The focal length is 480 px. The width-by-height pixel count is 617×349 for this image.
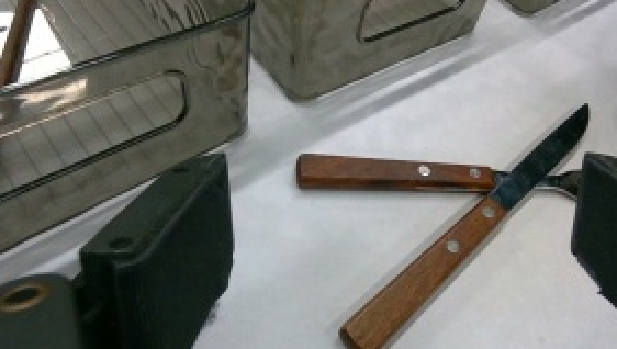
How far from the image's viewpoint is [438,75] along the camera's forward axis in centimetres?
28.5

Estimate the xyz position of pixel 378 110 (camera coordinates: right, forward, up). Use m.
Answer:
(0.040, 0.264, 0.036)

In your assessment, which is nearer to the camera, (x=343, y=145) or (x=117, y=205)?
(x=117, y=205)

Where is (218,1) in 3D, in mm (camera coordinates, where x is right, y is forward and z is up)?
(-39, 208, 75)

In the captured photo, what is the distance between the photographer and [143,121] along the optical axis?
242 millimetres

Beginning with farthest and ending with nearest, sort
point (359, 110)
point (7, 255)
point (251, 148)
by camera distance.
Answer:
point (359, 110), point (251, 148), point (7, 255)

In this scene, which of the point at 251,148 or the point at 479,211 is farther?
the point at 251,148

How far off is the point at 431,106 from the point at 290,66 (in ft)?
0.28

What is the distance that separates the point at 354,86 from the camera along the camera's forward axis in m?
0.27

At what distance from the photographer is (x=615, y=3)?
14.08 inches

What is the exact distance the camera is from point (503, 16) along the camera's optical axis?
0.33 m

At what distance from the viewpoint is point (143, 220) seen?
7.6 cm

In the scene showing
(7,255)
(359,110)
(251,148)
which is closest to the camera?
(7,255)

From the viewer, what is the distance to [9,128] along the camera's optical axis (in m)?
0.16

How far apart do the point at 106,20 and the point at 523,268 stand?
261 mm

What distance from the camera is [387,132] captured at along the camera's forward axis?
255mm

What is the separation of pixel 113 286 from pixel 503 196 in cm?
20.1

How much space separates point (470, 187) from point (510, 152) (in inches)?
1.74

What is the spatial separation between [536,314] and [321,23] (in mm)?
163

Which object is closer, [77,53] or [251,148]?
[251,148]

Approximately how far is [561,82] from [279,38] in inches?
7.43

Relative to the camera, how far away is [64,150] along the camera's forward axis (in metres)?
0.23

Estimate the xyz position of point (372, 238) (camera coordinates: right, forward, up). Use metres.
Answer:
(0.029, 0.218, -0.029)
